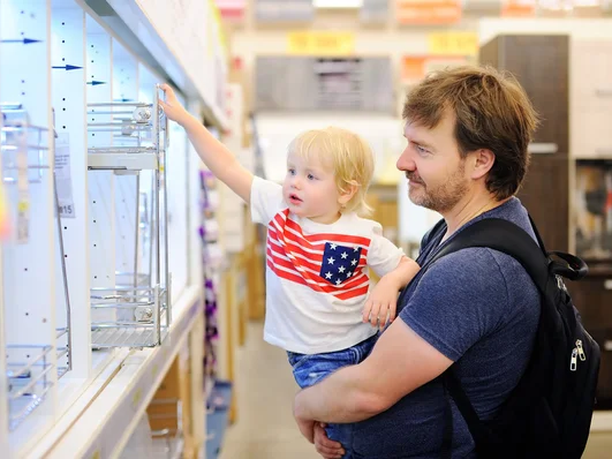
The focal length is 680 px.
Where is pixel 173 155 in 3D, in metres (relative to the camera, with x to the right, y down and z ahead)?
(-0.54, -0.30, 2.78)

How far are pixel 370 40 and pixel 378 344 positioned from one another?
601 centimetres

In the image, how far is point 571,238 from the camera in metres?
4.35

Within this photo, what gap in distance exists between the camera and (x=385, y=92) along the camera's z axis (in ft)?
21.9

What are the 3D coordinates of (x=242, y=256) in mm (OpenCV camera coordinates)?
(-590, 252, 6383)

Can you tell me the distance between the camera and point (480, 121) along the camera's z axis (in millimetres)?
1395

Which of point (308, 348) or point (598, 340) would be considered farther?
point (598, 340)

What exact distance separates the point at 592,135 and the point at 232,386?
2.79 meters

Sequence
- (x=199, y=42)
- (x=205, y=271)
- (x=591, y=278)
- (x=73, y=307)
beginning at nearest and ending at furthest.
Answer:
(x=73, y=307) < (x=199, y=42) < (x=205, y=271) < (x=591, y=278)

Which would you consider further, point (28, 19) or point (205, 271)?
point (205, 271)

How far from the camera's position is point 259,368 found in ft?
18.0

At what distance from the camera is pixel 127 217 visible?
2.01 meters

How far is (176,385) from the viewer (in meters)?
2.39

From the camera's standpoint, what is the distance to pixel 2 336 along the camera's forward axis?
0.82 m

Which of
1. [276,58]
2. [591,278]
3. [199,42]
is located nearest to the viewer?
[199,42]

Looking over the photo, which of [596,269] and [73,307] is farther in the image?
[596,269]

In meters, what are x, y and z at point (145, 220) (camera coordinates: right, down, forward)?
(-0.52, -0.03, 2.24)

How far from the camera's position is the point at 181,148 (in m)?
2.78

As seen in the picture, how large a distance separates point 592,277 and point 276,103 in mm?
3654

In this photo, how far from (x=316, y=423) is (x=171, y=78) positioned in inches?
53.6

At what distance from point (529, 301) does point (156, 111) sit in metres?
0.89

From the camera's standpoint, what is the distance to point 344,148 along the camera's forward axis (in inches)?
65.0

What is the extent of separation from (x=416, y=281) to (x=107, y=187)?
0.87 m
